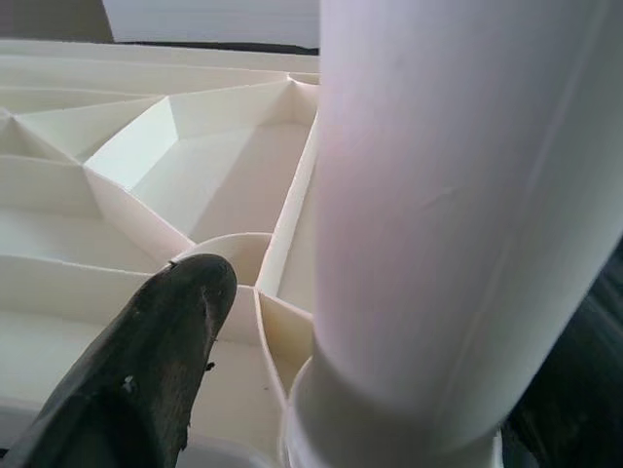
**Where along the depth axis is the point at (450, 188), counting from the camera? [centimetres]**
4.6 centimetres

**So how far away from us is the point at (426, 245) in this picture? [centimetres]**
5.0 centimetres

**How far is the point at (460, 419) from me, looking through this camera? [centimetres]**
6.1 centimetres

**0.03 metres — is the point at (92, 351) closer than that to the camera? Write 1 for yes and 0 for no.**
0

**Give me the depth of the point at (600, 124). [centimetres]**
4.2 centimetres

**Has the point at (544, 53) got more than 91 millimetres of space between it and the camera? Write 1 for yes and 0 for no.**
0

